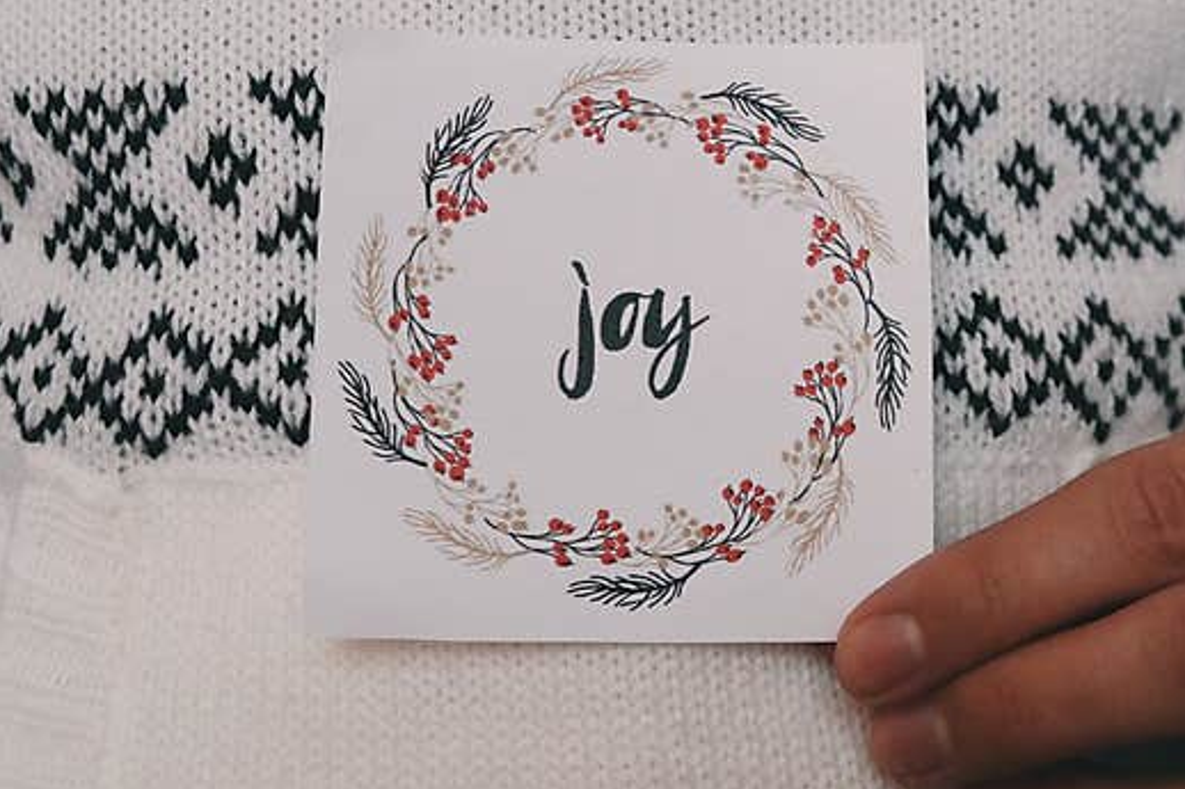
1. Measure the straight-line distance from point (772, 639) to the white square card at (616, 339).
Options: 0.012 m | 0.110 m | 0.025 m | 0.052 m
0.052 m
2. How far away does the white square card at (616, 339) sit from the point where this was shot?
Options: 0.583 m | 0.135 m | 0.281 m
0.281 m
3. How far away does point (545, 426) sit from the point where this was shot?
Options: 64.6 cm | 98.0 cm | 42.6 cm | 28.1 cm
28.1 cm
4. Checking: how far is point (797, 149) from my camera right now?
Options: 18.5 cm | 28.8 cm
28.8 cm
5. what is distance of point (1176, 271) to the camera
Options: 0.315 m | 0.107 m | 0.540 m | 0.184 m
0.315 m
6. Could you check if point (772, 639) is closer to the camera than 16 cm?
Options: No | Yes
No
